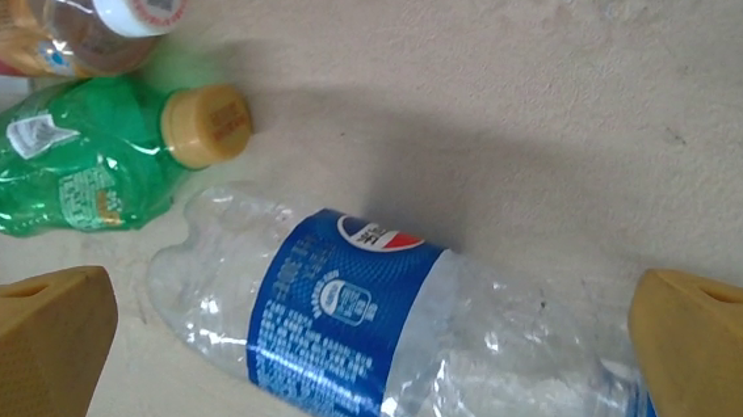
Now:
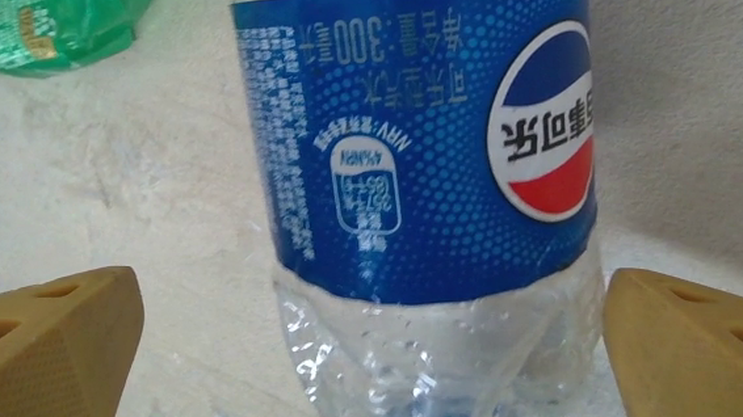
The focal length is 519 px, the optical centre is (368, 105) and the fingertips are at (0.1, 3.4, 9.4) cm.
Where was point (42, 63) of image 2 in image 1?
[110, 228]
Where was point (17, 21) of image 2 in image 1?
[95, 200]
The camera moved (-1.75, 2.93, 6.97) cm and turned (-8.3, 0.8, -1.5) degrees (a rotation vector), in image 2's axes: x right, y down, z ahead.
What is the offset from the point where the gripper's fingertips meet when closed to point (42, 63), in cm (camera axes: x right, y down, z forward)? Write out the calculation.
In image 1: (110, 228)
Lens distortion: small
Corrected for the turn = (110, 228) rotated by (8.3, -0.8, 1.5) degrees = (105, 145)
Shift in y = 145 − 63 = 82 px
Pixels from centre = 145 − 105 = 40 px
Depth = (focal length × move down − pixels from centre × move ahead) ÷ shift = (519 × 2.93 − 40 × 6.97) ÷ 82 = (1520.67 − 278.8) ÷ 82 = 1241.87 ÷ 82 = 15.1 cm
Right of the camera = (x − centre x) × depth ÷ focal length = (42 − 368) × 15.1 ÷ 519 = -9.5 cm
Down from the camera = (y − centre y) × depth ÷ focal length = (63 − 105) × 15.1 ÷ 519 = -1.2 cm
Offset = (right, down, depth) − fingertips = (-9.5, -1.2, 15.1) − (0.1, 3.4, 9.4) = (-9.6, -4.6, 5.7) cm
Would the fingertips close on that exact spot? no
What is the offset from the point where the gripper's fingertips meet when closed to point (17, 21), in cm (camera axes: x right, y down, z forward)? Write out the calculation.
In image 1: (95, 200)
Lens distortion: small
Corrected for the turn = (95, 200) rotated by (8.3, -0.8, 1.5) degrees = (88, 117)
Shift in y = 117 − 21 = 96 px
Pixels from centre = 117 − 105 = 12 px
Depth = (focal length × move down − pixels from centre × move ahead) ÷ shift = (519 × 2.93 − 12 × 6.97) ÷ 96 = (1520.67 − 83.64) ÷ 96 = 1437.03 ÷ 96 = 15.0 cm
Right of the camera ≈ -10.3 cm
Down from the camera ≈ -2.5 cm
Offset = (right, down, depth) − fingertips = (-10.3, -2.5, 15.0) − (0.1, 3.4, 9.4) = (-10.4, -5.9, 5.6) cm
Would the fingertips close on that exact spot? no
